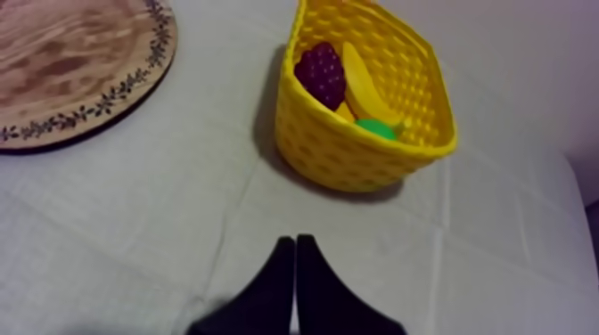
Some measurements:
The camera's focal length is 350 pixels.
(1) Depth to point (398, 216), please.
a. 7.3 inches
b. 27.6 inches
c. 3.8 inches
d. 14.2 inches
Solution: d
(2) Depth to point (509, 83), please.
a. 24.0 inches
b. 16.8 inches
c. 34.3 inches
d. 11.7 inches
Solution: a
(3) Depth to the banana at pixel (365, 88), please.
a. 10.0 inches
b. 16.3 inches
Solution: b
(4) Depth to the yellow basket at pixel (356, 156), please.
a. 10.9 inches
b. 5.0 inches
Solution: a
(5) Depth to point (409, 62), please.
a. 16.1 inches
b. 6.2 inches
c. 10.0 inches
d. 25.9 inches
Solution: a
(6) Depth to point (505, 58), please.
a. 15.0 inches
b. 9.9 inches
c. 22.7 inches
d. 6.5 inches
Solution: c
